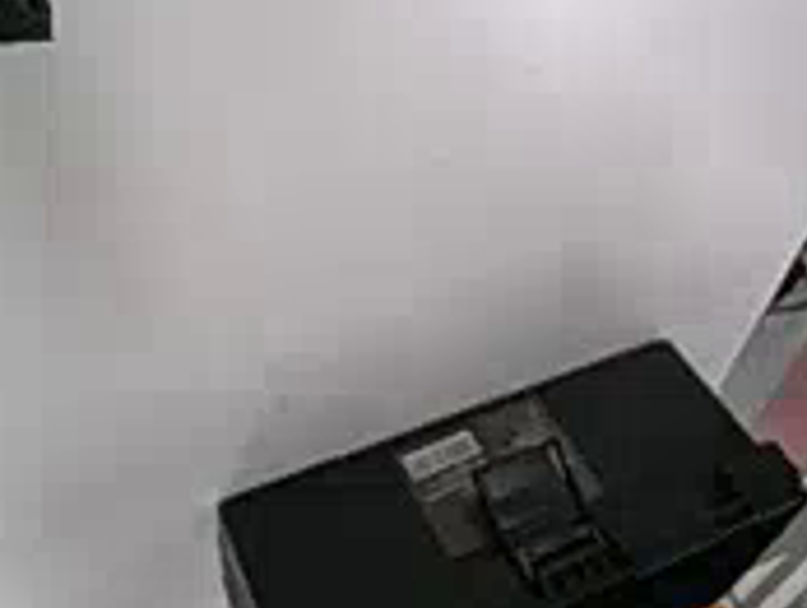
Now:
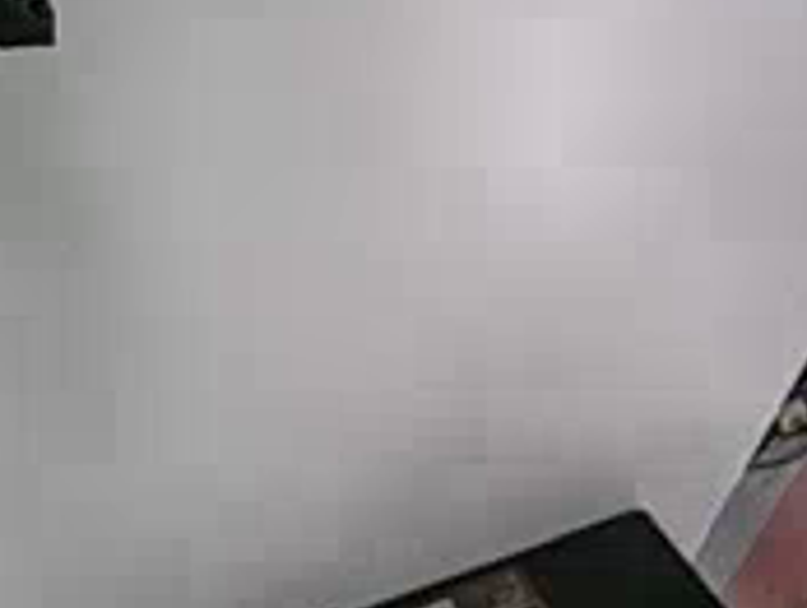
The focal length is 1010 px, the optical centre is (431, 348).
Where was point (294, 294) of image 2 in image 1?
[289, 99]
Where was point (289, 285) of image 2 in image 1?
[283, 88]
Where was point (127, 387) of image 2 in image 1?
[114, 204]
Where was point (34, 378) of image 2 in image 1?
[12, 193]
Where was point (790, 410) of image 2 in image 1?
out of view
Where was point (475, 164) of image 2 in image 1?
out of view
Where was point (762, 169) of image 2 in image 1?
out of view
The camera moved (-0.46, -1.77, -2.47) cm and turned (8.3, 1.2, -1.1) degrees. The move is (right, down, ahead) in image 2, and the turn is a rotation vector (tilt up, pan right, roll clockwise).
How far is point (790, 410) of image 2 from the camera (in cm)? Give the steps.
In image 1: out of view, so can't triangulate
Depth ~ 258.4 cm
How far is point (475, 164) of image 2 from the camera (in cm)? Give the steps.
In image 1: out of view, so can't triangulate
Depth ~ 40.8 cm
